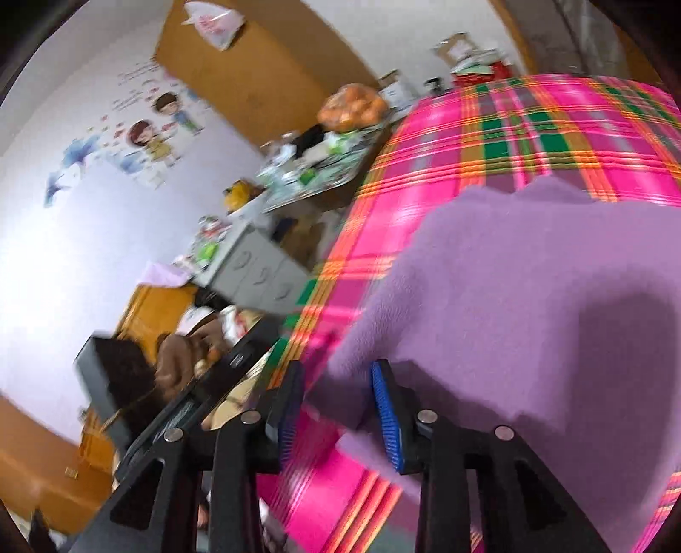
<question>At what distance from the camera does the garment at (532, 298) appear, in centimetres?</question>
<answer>The range from the camera to the garment at (532, 298) is 11.7cm.</answer>
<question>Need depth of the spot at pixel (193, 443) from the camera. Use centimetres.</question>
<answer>The spot at pixel (193, 443) lies at roughly 6.7cm from the camera.</answer>
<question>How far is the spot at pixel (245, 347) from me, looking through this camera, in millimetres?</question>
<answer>From the lens, the spot at pixel (245, 347) is about 158mm away.</answer>
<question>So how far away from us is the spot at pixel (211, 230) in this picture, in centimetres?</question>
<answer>From where the picture was taken, the spot at pixel (211, 230) is about 137.9cm away.</answer>
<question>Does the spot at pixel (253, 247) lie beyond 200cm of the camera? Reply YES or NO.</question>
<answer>NO</answer>
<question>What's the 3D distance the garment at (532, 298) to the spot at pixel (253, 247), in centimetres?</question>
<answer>The real-world distance between the garment at (532, 298) and the spot at pixel (253, 247) is approximately 131.3cm.</answer>
